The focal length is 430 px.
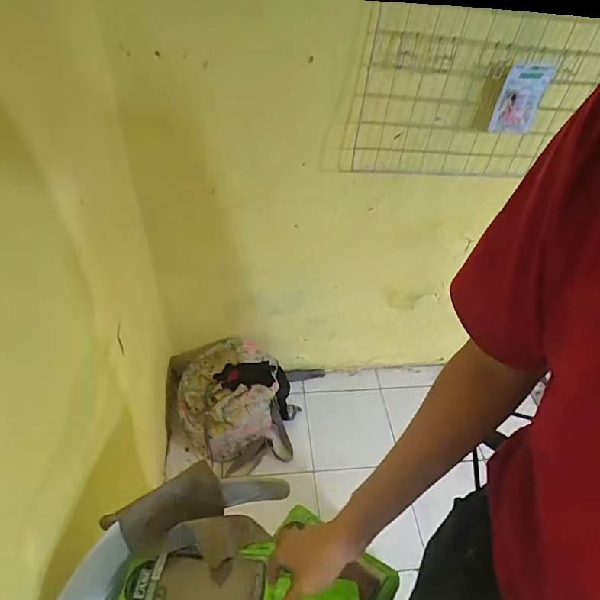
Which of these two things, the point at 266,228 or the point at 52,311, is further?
the point at 266,228

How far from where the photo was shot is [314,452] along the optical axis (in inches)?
55.29

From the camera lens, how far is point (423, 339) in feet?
5.171

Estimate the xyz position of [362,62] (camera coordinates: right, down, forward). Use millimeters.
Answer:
(132, -503, 907)

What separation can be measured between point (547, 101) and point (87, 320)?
3.552 ft

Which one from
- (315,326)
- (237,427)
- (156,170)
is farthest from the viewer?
(315,326)

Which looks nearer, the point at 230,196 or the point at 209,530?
the point at 209,530

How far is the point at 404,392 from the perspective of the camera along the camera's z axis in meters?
1.597

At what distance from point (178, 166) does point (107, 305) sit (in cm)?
55.1

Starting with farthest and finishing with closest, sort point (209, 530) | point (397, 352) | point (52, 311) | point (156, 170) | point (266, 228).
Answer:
1. point (397, 352)
2. point (266, 228)
3. point (156, 170)
4. point (52, 311)
5. point (209, 530)

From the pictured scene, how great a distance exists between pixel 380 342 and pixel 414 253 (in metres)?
0.399

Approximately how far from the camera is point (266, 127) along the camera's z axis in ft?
2.966

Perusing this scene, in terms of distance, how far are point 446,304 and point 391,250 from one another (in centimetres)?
33.8

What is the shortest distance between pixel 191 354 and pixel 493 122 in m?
1.130

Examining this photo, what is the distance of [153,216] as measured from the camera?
1.054 meters

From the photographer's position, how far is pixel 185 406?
1341 mm

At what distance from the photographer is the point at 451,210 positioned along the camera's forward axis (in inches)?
45.97

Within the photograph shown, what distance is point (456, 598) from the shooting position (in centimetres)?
48.5

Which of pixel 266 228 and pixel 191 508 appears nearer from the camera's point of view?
pixel 191 508

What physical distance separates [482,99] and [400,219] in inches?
13.57

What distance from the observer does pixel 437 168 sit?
41.66 inches

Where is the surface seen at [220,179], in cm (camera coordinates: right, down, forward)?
(-18.1, -27.6, 97.9)

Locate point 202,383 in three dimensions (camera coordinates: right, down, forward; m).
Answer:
(-0.299, 0.256, 1.309)
